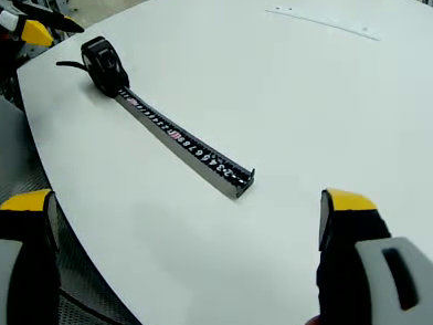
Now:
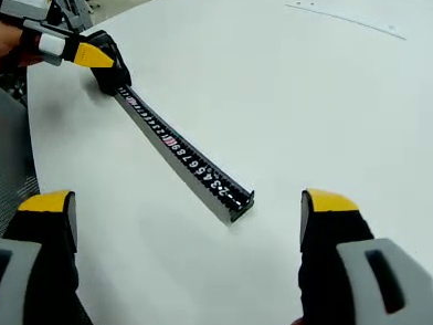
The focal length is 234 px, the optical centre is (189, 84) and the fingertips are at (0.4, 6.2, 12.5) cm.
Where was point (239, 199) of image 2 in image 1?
[243, 178]
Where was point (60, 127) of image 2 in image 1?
[62, 129]
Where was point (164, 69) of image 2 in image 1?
[159, 71]
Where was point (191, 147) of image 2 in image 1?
[195, 139]
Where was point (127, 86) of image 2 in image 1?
[126, 88]
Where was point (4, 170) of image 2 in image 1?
[13, 171]
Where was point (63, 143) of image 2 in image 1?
[67, 143]
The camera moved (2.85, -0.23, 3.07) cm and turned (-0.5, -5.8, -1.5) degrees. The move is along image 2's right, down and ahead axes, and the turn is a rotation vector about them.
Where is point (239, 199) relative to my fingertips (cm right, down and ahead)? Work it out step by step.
In image 1: (243, 178)
Lens distortion: large, but it has little effect on this depth
Without the rotation = (243, 178) rotated by (0.5, 5.8, 1.5) degrees = (266, 180)
Parallax in x = 266 - 239 = 27 px
Pixels from centre = 266 - 189 = 77 px
Depth = (focal length * move right - pixels from centre * move ahead) / parallax = (234 * 2.85 - 77 * 3.07) / 27 = (666.9 - 236.39) / 27 = 430.51 / 27 = 15.9 cm
Right of the camera ~ 3.7 cm
Down from the camera ~ 8.7 cm
From the fingertips = (right, down, depth) - fingertips = (3.7, 8.7, 15.9) - (0.4, 6.2, 12.5) = (3.3, 2.5, 3.4) cm
If I closed now, would that point be between the fingertips? no
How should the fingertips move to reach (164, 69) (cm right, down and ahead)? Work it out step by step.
In image 1: (159, 71)
Lens distortion: small
Without the rotation = (159, 71) rotated by (0.5, 5.8, 1.5) degrees = (183, 69)
Parallax in x = 183 - 164 = 19 px
Pixels from centre = 183 - 189 = -6 px
Depth = (focal length * move right - pixels from centre * move ahead) / parallax = (234 * 2.85 - (-6) * 3.07) / 19 = (666.9 - (-18.42)) / 19 = 685.32 / 19 = 36.1 cm
Right of the camera = (x - centre x) * depth / focal length = (164 - 189) * 36.1 / 234 = -3.9 cm
Down from the camera = (y - centre y) * depth / focal length = (69 - 84) * 36.1 / 234 = -2.3 cm
From the fingertips = (right, down, depth) - fingertips = (-3.9, -2.3, 36.1) - (0.4, 6.2, 12.5) = (-4.3, -8.5, 23.6) cm
If I closed now, would that point be between the fingertips? no
